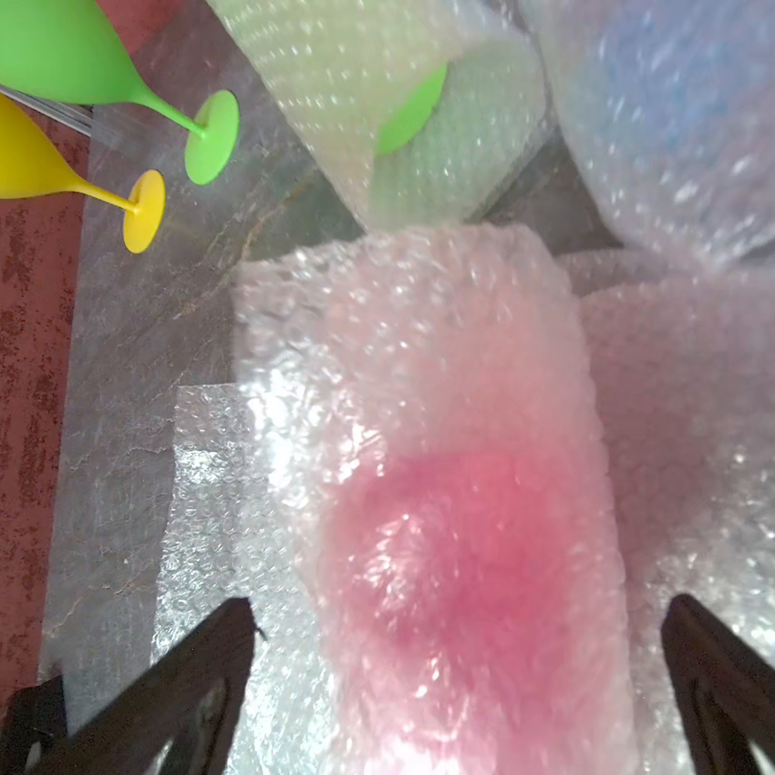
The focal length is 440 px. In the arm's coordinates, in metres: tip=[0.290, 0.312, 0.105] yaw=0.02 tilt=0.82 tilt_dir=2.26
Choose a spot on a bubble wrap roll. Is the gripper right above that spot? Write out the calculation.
Bubble wrap roll: at (750, 119)
Spot straight below the gripper: (463, 623)
Error right in the picture ≈ 0.062 m
Error up in the picture ≈ 0.102 m
Picture right, in the arm's axes = (cos(yaw), sin(yaw)) = (cos(0.02), sin(0.02)) = (1.000, 0.020)
Picture up, in the arm's axes = (-sin(yaw), cos(yaw)) = (-0.020, 1.000)
Move = error right * picture right + error up * picture up = 0.062 * (1.000, 0.020) + 0.102 * (-0.020, 1.000) = (0.060, 0.103) m
New position = tip + move = (0.290, 0.312) + (0.060, 0.103) = (0.350, 0.415) m
Distance to move = sqrt(0.060^2 + 0.103^2) = 0.119 m
Lined up (within 0.02 m)? 0.119 >= 0.02, so no
